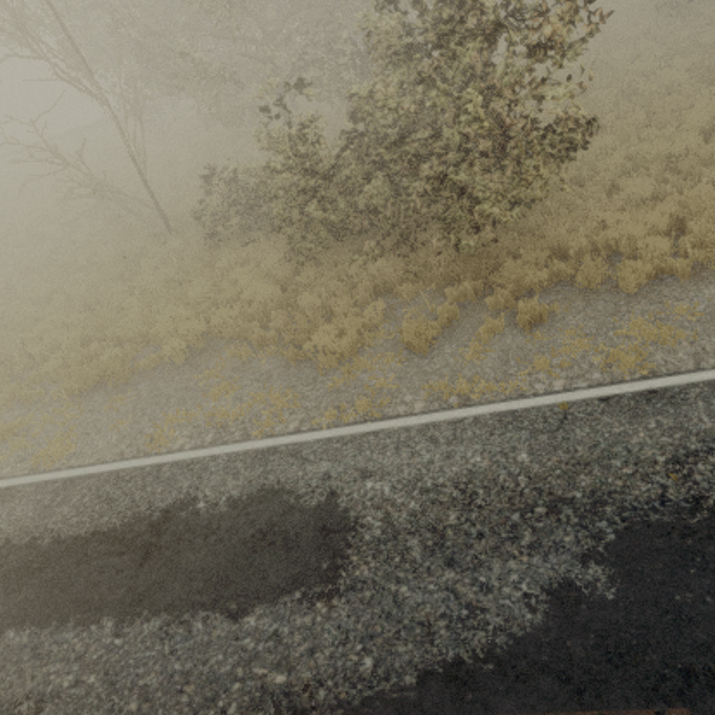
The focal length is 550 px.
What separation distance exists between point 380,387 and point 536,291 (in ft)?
10.4

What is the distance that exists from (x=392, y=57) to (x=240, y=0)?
847cm

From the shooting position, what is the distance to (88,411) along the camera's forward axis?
1090 centimetres

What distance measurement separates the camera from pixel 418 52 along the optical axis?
365 inches

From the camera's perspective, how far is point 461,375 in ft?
28.0

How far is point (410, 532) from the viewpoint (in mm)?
6517

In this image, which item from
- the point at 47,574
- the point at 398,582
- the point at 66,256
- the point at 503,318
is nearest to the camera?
the point at 398,582

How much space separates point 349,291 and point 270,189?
9.03 feet

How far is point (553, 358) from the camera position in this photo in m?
8.20

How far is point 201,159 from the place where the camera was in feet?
74.0

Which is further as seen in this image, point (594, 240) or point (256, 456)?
point (594, 240)

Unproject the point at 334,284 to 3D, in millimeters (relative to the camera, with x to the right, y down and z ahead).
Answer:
(-486, -1588, 11556)

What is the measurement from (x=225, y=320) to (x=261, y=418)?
335cm

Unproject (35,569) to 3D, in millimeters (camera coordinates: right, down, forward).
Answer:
(-4314, 2780, 7881)

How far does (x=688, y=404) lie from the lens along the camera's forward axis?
6694mm

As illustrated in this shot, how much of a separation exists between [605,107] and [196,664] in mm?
15491

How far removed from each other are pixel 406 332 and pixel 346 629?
4.49 m

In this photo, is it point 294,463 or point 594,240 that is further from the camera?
point 594,240

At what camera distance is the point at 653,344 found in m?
7.81

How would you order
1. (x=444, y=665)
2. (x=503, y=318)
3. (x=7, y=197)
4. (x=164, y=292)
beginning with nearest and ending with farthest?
(x=444, y=665) < (x=503, y=318) < (x=164, y=292) < (x=7, y=197)

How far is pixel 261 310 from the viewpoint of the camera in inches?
456

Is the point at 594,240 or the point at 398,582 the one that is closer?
the point at 398,582

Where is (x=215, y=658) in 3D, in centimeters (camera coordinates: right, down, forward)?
(-146, 304, 612)
